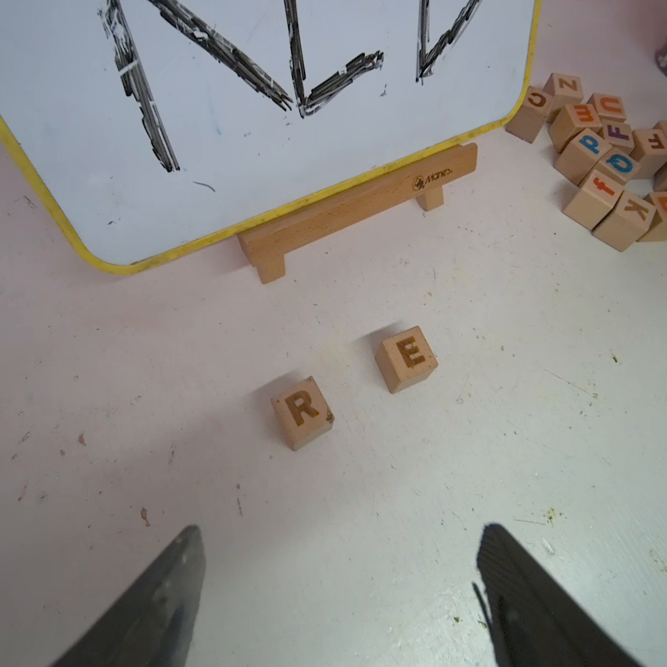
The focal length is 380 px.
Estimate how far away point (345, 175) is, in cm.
27.0
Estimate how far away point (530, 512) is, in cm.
24.7
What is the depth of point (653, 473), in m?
0.264
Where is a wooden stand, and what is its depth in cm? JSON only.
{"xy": [274, 238], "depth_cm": 24.8}
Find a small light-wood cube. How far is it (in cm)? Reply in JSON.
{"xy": [406, 359], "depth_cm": 25.2}
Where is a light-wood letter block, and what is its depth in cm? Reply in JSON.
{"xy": [598, 194], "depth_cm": 32.4}
